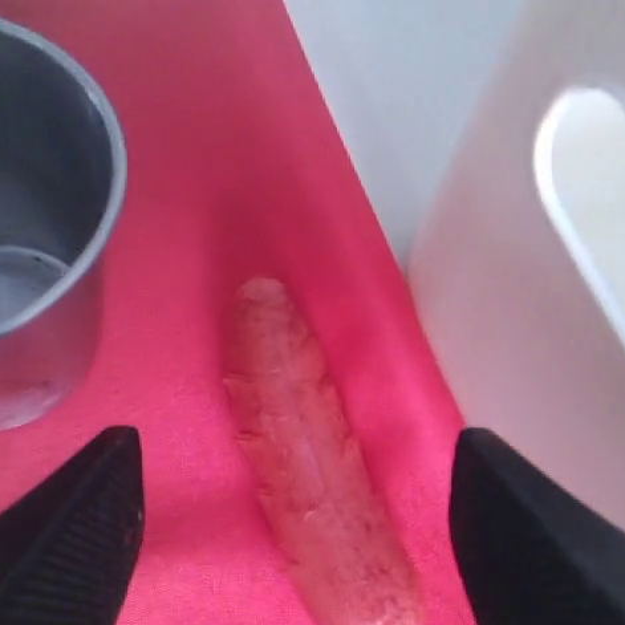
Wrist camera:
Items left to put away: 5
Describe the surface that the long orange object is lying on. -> It is lying on a bright pinkish-red surface that looks like cloth.
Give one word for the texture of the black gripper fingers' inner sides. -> Ridged
How far sideways must you move the gripper to be aligned with the red cloth @ <206, 159>? Report lengths in meters. No need to be exact. -> Looks like 0.03 m to the left.
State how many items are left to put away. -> There are 5 items left to put away.
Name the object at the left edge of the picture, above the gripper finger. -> A grey metal cup
